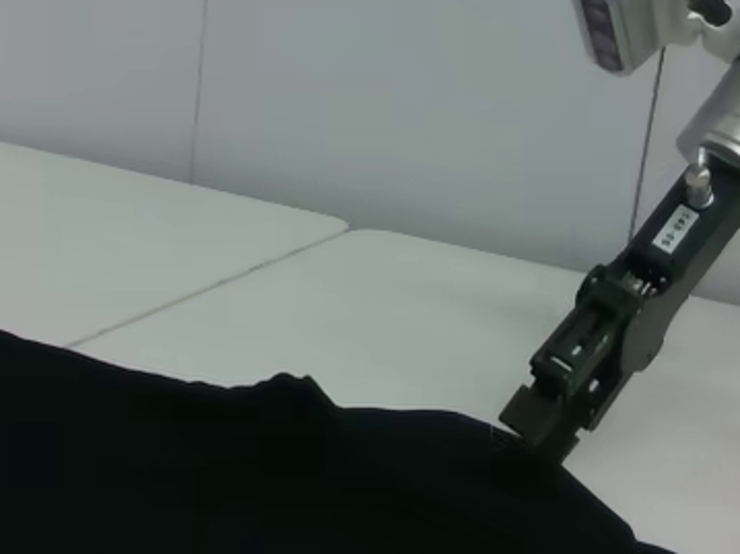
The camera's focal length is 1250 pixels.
What's the z-distance of the spot at (x=524, y=375) from the camera?
1: 74 inches 2: 26 inches 3: 44 inches 4: 123 inches

2: 26 inches

depth from camera for the spot at (x=388, y=217)
1: 20 inches 2: 37 inches

2: 37 inches

ok so the spot at (x=714, y=165) and the spot at (x=190, y=522), which one is further away from the camera in this shot
1: the spot at (x=714, y=165) 2: the spot at (x=190, y=522)

1: the spot at (x=714, y=165)

